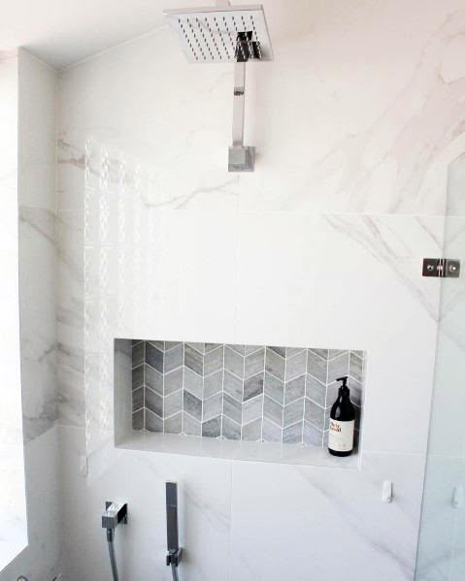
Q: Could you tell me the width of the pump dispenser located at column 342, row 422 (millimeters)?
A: About 67 millimeters.
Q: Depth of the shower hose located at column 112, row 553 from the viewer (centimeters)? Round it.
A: About 174 centimeters.
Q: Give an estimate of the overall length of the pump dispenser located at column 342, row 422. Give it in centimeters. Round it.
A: About 21 centimeters.
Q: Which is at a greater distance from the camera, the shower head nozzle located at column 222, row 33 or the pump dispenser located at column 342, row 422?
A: The pump dispenser.
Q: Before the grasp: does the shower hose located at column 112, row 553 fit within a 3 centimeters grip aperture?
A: Yes.
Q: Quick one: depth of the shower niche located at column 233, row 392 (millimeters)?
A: About 1854 millimeters.
